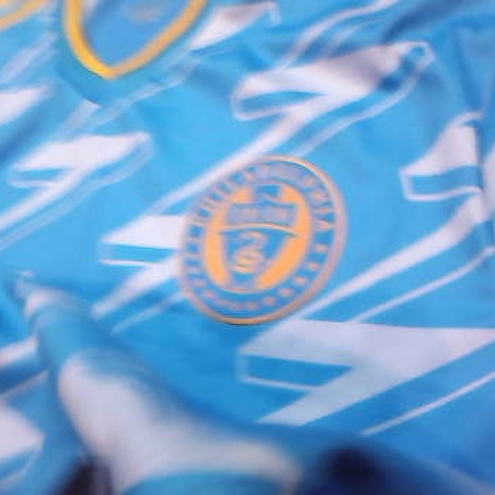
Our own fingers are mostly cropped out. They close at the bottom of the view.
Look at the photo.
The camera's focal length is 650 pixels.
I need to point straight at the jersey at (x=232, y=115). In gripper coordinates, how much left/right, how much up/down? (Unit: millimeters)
right: 15; down: 34
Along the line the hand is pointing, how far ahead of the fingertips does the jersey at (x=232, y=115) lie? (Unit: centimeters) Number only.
23
